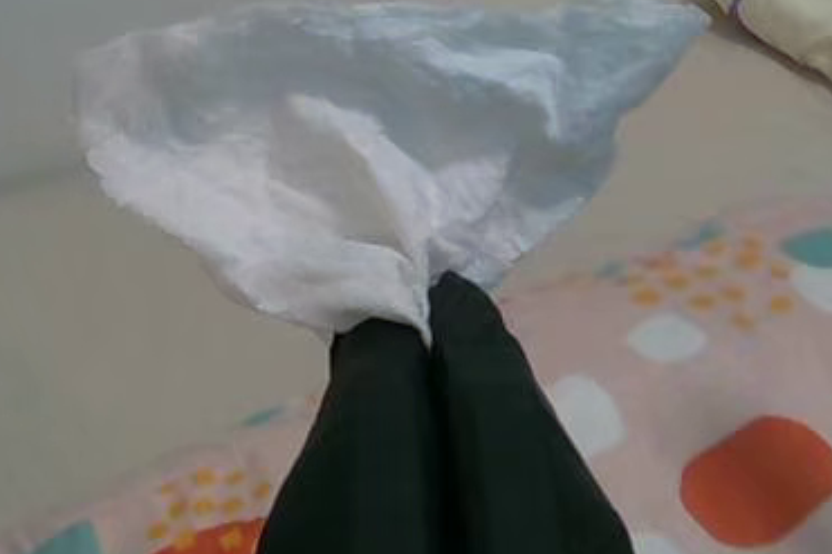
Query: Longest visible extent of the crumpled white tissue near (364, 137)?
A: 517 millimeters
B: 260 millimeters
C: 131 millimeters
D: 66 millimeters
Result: D
